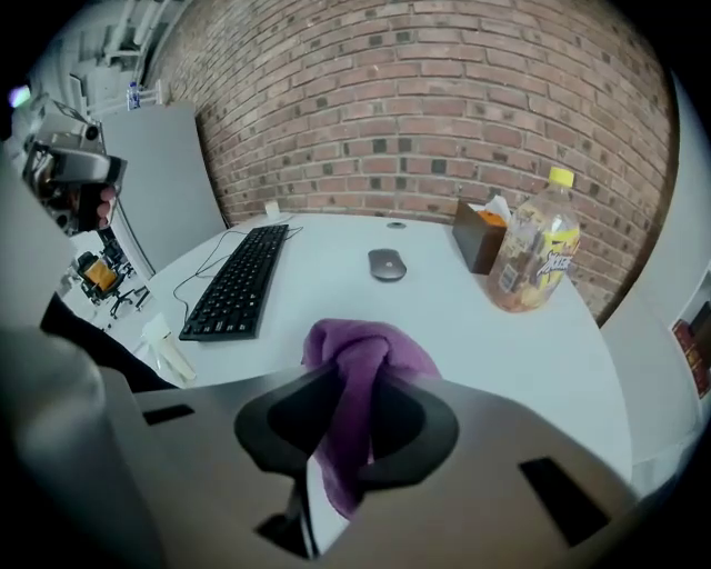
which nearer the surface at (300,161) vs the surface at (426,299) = the surface at (426,299)
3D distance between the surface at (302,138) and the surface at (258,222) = 15.4 inches
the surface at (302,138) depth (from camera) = 19.3 inches
